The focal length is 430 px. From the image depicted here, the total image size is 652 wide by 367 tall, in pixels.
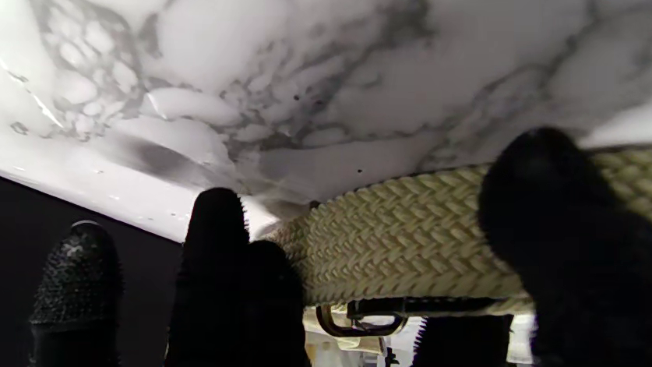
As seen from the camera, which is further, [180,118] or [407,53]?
[180,118]

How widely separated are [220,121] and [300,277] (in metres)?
0.051

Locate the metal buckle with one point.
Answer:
[359,322]

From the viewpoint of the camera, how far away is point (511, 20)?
6.9 cm

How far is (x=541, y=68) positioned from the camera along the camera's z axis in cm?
7.9

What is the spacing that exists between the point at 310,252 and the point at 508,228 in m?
0.060

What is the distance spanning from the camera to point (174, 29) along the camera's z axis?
75 millimetres

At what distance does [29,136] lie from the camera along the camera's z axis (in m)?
0.118

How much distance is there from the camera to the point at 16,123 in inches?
4.38

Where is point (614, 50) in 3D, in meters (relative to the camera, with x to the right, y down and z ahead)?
(0.046, -0.021, 0.074)

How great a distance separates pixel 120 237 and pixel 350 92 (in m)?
0.153

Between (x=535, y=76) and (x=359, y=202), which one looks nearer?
(x=535, y=76)

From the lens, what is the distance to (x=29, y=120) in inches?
4.28

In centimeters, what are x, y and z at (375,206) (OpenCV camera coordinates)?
(1.2, 0.6, 11.1)

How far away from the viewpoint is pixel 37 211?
161 millimetres

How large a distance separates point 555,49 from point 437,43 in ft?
0.062

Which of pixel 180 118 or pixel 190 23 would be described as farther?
pixel 180 118

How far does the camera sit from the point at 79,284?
0.094 metres
